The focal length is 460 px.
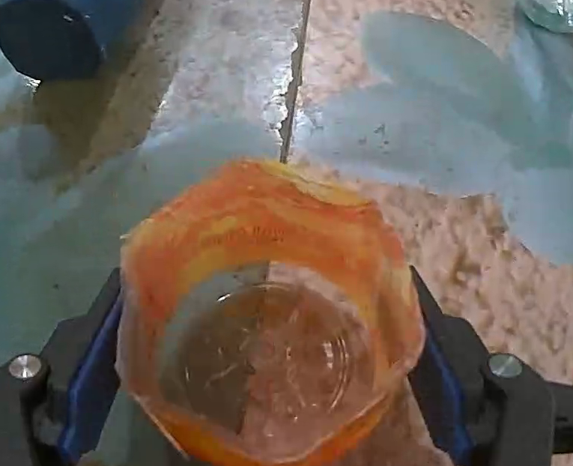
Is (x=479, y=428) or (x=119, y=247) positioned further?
(x=119, y=247)

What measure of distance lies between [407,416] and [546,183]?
103mm

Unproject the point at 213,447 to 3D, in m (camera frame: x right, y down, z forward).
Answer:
(-0.014, 0.044, 0.086)

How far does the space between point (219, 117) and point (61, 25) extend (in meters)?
0.078

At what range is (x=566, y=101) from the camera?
18.0 cm

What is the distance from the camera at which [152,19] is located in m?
0.212

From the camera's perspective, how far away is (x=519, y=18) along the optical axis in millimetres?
210

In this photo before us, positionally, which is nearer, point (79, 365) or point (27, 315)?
point (79, 365)

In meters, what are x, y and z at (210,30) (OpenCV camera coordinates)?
(-0.037, -0.098, 0.206)

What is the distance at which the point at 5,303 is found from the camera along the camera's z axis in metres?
0.140

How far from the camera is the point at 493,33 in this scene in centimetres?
20.3

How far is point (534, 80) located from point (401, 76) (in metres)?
0.068

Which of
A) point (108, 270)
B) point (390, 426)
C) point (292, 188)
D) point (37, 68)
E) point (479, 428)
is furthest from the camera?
point (37, 68)

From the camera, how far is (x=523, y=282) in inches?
5.55

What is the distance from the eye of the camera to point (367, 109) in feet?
0.585

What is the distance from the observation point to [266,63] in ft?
0.633

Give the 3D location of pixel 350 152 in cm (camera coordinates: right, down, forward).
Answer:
(2.4, -3.0, 16.8)

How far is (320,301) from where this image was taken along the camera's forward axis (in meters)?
0.141

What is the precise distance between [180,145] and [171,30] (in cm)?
7.7

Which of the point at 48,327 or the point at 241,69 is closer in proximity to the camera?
the point at 48,327

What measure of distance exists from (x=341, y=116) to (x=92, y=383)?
0.136 m

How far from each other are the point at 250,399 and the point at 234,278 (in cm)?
3.9

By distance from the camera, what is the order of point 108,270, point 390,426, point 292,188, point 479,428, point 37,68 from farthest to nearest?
point 37,68 > point 108,270 > point 390,426 > point 292,188 > point 479,428
